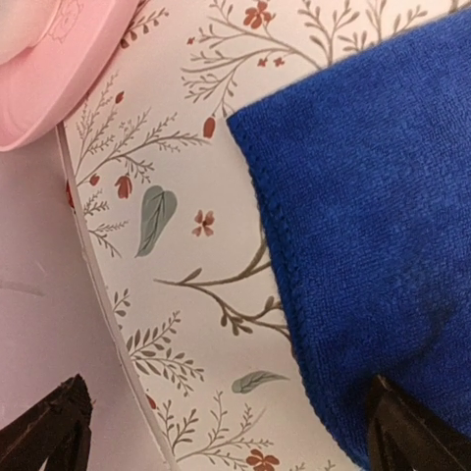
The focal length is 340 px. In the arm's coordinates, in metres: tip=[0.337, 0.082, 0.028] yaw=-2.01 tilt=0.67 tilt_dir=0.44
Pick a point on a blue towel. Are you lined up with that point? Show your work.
Blue towel: pixel (396, 162)
Spot straight below the gripper: (265, 369)
Offset right in the image ~ 0.044 m
Offset up in the image ~ 0.073 m
Image right, in the arm's axes = (cos(yaw), sin(yaw)) = (cos(-2.01), sin(-2.01)) = (-0.425, -0.905)
Image up, in the arm's axes = (-sin(yaw), cos(yaw)) = (0.905, -0.425)
Move = offset right * image right + offset up * image up = 0.044 * (-0.425, -0.905) + 0.073 * (0.905, -0.425) = (0.047, -0.071) m
Target = tip + move = (0.337, 0.082) + (0.047, -0.071) = (0.384, 0.011) m
Length of the move = sqrt(0.047**2 + (-0.071)**2) = 0.085 m
Lined up (within 0.02 m)? 0.085 >= 0.02, so no
